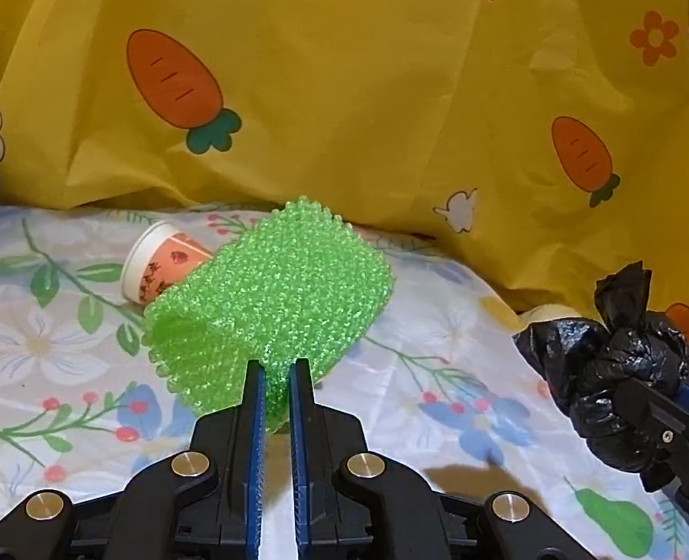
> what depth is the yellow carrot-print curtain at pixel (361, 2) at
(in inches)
15.7
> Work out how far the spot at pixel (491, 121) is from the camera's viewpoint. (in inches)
20.9
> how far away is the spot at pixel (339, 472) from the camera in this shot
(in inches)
3.0
